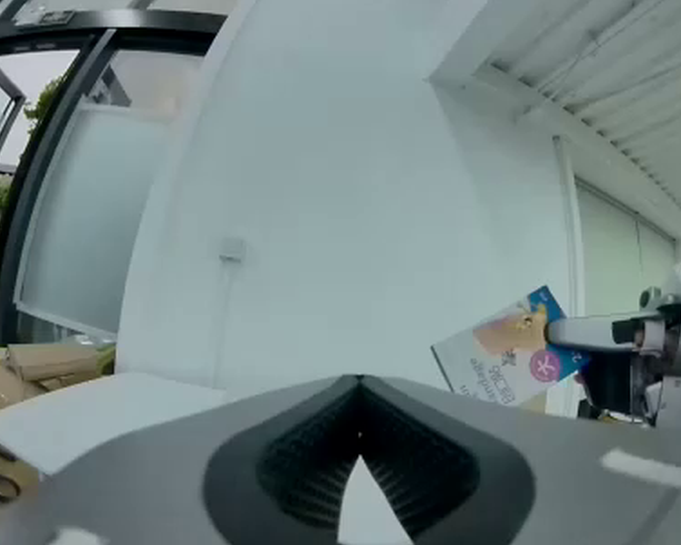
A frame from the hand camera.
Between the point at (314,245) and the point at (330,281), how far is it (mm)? 158mm or so.
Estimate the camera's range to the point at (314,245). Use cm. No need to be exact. It's about 108cm away.
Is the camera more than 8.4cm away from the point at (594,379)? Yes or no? yes
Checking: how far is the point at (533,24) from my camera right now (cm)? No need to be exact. Around 99cm.
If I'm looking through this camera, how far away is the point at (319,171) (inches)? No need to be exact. That's 44in.
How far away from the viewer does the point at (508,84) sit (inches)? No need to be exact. Around 54in.
